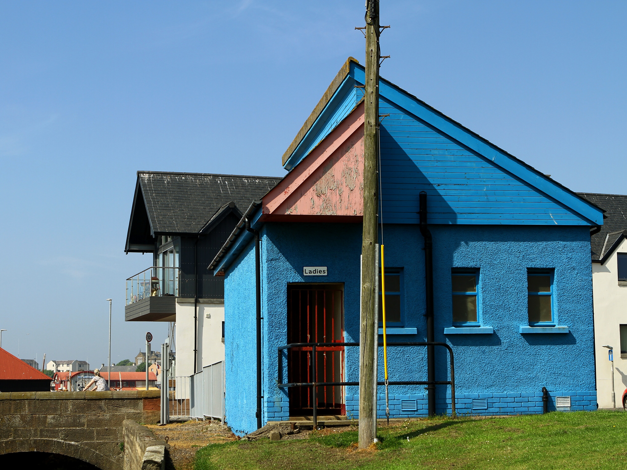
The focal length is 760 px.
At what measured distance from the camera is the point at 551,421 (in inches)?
432

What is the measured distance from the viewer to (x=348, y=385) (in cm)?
1229

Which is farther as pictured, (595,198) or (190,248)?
(595,198)

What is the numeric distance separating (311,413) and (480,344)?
321cm

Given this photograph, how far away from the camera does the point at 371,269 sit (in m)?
10.0

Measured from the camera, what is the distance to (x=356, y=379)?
13.0m

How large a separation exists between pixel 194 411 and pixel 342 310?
1044 cm

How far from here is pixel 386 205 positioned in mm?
13520

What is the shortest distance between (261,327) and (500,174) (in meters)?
5.27

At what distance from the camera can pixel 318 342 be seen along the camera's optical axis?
1357 cm

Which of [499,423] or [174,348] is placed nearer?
[499,423]

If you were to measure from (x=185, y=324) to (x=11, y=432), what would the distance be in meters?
13.5

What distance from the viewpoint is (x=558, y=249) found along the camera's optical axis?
1403 centimetres

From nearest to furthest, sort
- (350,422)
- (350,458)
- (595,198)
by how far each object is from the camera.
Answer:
(350,458) → (350,422) → (595,198)

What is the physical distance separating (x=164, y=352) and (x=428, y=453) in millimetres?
11585

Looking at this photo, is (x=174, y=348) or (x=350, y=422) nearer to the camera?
(x=350, y=422)

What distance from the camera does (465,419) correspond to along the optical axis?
12.0 m

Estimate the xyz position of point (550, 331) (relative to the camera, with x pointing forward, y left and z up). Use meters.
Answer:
(13.66, -4.27, -1.73)

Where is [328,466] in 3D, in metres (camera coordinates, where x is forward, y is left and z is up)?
(9.30, -0.19, -2.83)

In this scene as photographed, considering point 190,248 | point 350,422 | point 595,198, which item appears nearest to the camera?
point 350,422

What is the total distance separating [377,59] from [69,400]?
12.3m

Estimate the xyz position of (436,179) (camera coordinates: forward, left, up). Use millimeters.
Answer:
(13908, -2254, 1022)

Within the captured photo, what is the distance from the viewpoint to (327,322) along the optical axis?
13781 millimetres
